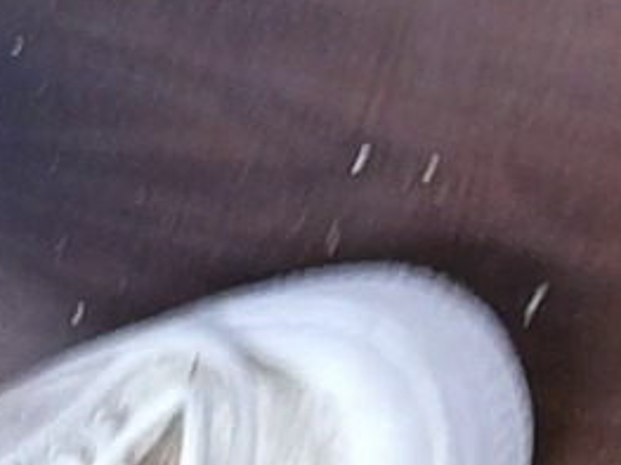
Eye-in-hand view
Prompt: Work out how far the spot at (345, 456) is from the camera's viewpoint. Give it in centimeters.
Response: Roughly 17.0 cm from the viewpoint.

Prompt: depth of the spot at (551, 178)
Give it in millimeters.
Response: Looks like 211 mm.

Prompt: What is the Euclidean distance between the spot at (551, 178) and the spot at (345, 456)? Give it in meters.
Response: About 0.095 m.

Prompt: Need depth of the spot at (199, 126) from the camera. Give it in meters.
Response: Estimated at 0.259 m.

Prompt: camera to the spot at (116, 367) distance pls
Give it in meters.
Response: About 0.191 m.

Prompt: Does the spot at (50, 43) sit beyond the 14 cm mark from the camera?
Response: Yes.

